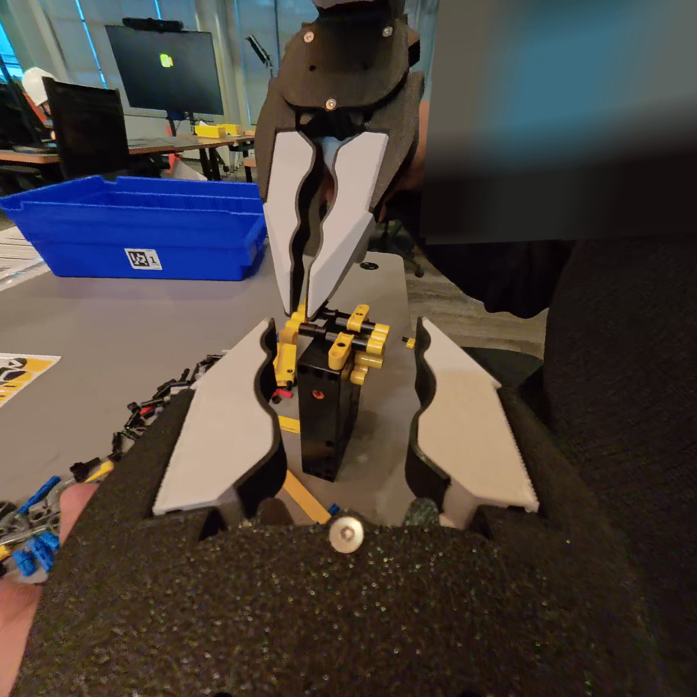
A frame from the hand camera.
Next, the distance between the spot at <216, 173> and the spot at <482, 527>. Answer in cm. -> around 463.3 cm
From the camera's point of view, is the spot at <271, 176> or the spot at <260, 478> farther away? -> the spot at <271, 176>
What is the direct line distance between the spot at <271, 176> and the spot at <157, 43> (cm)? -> around 647.1 cm
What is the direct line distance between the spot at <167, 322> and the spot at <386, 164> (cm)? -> around 31.7 cm
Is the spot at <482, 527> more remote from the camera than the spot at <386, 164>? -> no
